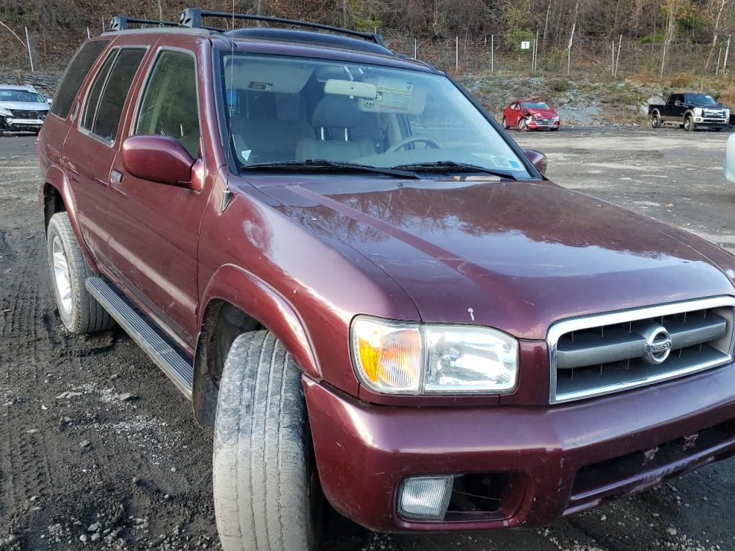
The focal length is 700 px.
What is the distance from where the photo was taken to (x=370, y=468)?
5.94 feet

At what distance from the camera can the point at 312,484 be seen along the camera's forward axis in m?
2.15

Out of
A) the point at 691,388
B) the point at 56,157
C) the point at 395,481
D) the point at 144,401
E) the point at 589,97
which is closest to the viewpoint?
the point at 395,481

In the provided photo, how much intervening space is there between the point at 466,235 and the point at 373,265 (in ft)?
1.46

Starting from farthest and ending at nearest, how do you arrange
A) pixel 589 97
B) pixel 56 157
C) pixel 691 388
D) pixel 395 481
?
pixel 589 97 > pixel 56 157 > pixel 691 388 > pixel 395 481

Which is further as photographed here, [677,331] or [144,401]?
[144,401]

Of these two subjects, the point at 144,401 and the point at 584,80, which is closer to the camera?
the point at 144,401

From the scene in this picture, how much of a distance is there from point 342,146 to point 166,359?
46.3 inches

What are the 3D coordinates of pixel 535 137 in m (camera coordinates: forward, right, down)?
(24.38, 5.86, -4.82)

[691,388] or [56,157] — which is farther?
[56,157]

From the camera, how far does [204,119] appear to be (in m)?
2.84

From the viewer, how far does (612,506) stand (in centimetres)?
271

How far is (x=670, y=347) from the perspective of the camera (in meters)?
2.09

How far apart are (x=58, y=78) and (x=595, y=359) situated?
33988 mm

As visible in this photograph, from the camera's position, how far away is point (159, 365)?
300 cm

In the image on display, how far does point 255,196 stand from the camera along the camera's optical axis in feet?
8.16

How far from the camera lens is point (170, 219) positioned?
289 cm

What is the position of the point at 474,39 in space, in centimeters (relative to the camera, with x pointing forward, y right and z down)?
(4631, 704, -1547)

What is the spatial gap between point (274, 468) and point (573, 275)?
1043mm

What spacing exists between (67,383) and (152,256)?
1.15 meters

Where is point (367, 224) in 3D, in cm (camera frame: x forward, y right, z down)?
(228, 0, -16)

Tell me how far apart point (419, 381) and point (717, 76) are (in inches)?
1856

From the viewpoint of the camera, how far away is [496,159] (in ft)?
11.0
